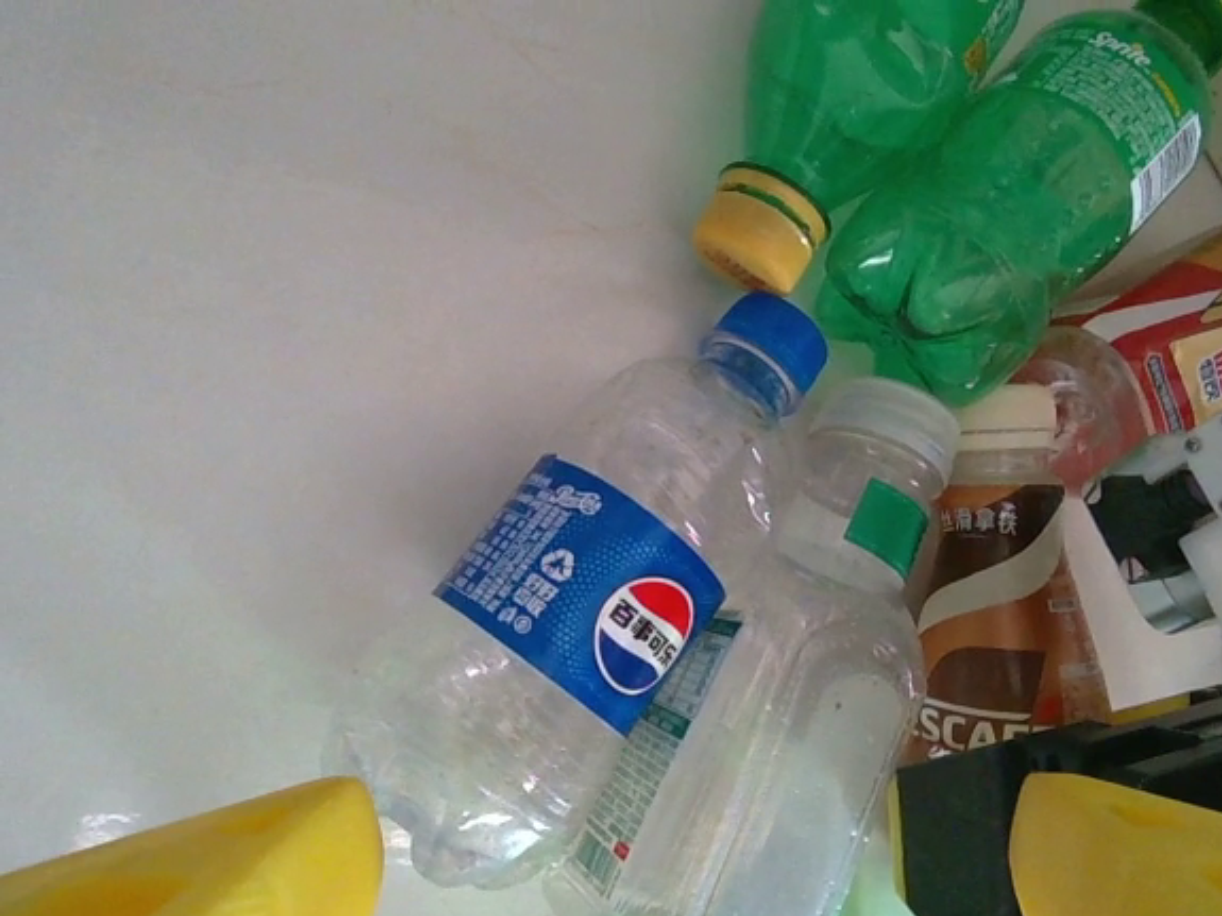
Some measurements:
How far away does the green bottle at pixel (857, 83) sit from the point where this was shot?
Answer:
19.9cm
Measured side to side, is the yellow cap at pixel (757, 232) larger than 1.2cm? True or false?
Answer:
True
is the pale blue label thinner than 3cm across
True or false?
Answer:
False
